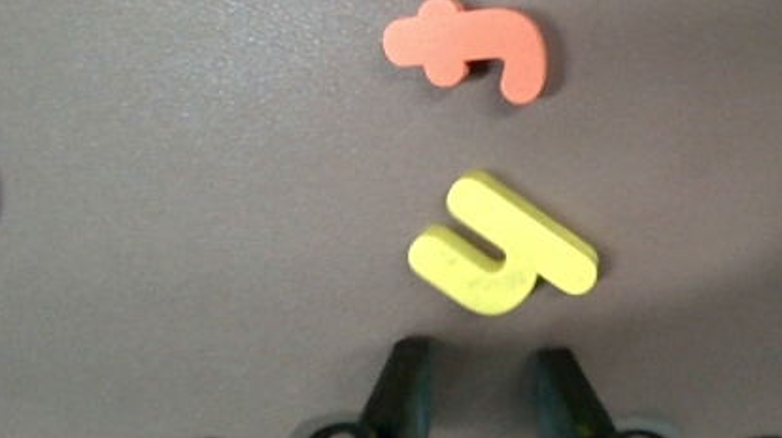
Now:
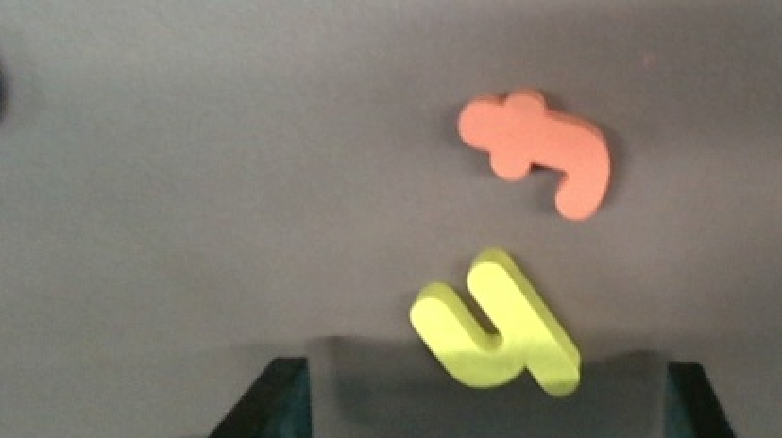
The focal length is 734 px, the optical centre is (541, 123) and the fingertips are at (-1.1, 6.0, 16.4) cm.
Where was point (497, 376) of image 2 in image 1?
[515, 294]
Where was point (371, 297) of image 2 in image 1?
[375, 262]
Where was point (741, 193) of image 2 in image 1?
[684, 23]
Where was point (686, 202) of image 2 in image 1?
[634, 52]
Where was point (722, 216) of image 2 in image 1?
[675, 52]
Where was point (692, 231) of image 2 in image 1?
[651, 78]
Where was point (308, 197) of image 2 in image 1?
[282, 182]
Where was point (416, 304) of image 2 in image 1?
[411, 248]
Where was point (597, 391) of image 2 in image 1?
[626, 280]
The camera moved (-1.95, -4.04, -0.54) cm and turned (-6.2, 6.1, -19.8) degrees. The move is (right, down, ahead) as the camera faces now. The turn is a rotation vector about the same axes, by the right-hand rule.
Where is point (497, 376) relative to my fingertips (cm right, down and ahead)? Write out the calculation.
Match in image 1: (515, 294)
Lens distortion: small
Corrected for the turn = (515, 294) rotated by (6.2, -6.1, 19.8) degrees = (396, 183)
Disparity in y = 183 - 376 = -193 px
Pixels from centre = 183 - 123 = 60 px
Depth = (focal length * move down - pixels from centre * move ahead) / disparity = (734 * (-4.04) - 60 * (-0.54)) / (-193) = (-2965.36 - (-32.4)) / (-193) = -2932.96 / (-193) = 15.2 cm
Right of the camera = (x - centre x) * depth / focal length = (497 - 541) * 15.2 / 734 = -0.9 cm
Down from the camera = (y - centre y) * depth / focal length = (376 - 123) * 15.2 / 734 = 5.2 cm
Offset = (right, down, depth) - fingertips = (-0.9, 5.2, 15.2) - (-1.1, 6.0, 16.4) = (0.2, -0.8, -1.2) cm
Between the fingers? yes
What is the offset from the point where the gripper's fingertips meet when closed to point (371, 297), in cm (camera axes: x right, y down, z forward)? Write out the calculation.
Match in image 1: (375, 262)
Lens distortion: small
Corrected for the turn = (375, 262) rotated by (6.2, -6.1, 19.8) degrees = (269, 107)
Disparity in y = 107 - 297 = -190 px
Pixels from centre = 107 - 123 = -16 px
Depth = (focal length * move down - pixels from centre * move ahead) / disparity = (734 * (-4.04) - (-16) * (-0.54)) / (-190) = (-2965.36 - 8.64) / (-190) = -2974 / (-190) = 15.7 cm
Right of the camera = (x - centre x) * depth / focal length = (371 - 541) * 15.7 / 734 = -3.6 cm
Down from the camera = (y - centre y) * depth / focal length = (297 - 123) * 15.7 / 734 = 3.7 cm
Offset = (right, down, depth) - fingertips = (-3.6, 3.7, 15.7) - (-1.1, 6.0, 16.4) = (-2.5, -2.3, -0.7) cm
Between the fingers? no
